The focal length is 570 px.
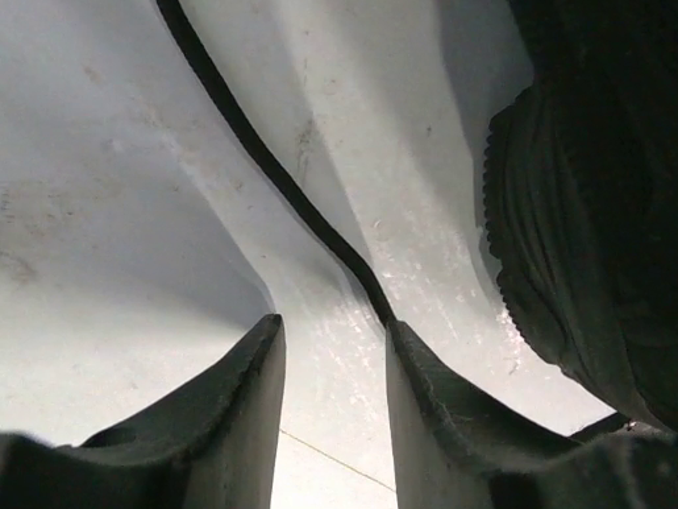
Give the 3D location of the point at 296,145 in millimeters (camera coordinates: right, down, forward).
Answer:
(-9, -24, 128)

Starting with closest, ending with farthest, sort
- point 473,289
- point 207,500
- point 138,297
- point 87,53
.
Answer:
1. point 207,500
2. point 87,53
3. point 138,297
4. point 473,289

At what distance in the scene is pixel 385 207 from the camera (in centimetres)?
14.2

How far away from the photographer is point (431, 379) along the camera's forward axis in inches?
3.94

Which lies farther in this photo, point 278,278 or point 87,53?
point 278,278

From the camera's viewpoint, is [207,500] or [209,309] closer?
[207,500]

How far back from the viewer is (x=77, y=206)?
0.402 ft

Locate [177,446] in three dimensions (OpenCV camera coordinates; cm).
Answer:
(-2.0, 2.4, 7.0)

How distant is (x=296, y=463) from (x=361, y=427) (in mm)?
24

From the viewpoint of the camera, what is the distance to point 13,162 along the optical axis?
0.115 m

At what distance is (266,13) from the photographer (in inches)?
4.44

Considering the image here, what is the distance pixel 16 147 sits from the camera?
113 millimetres

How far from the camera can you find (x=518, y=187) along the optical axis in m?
0.127

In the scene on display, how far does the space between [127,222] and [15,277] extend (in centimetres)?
2.9

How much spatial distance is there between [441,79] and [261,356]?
7.3cm

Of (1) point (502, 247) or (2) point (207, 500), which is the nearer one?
(2) point (207, 500)

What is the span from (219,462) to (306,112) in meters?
0.076

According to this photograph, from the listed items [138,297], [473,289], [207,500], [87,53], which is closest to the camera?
[207,500]

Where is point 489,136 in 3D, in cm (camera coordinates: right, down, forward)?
(3.6, -2.8, 13.8)

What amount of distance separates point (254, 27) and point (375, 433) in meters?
0.130

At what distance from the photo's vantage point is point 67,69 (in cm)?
10.9

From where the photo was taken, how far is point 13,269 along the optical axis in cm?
12.6

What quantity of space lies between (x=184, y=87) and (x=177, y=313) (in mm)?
56
